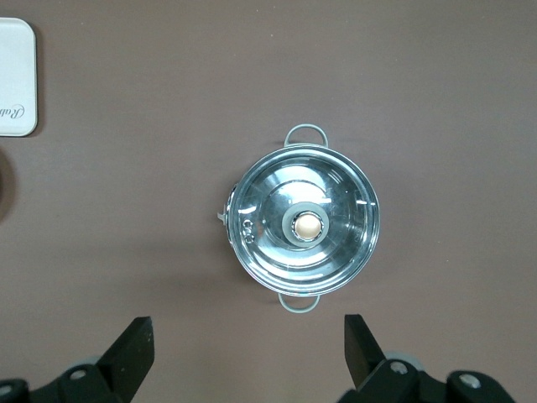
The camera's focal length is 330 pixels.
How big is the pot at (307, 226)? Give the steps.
Actual size ≈ 25.3 cm
Edges: (249, 274), (358, 167)
Apparent size = √((358 - 249)² + (274 - 167)²) = 153 px
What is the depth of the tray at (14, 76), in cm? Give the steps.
Actual size ≈ 22.1 cm
Edges: (19, 18), (19, 136)
Apparent size = 136 - 18 = 118 px
Depth = focal length · actual size / apparent size = 330 · 22.1 / 118 = 61.8 cm
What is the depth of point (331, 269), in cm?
57.3
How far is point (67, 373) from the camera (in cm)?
10.2
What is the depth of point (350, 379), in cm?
66.5
